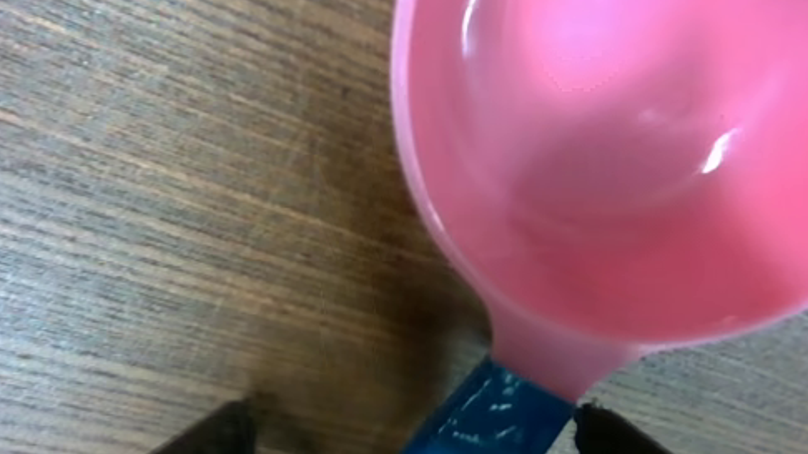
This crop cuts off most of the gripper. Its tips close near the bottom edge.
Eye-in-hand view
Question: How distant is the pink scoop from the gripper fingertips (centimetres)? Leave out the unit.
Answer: 6.9

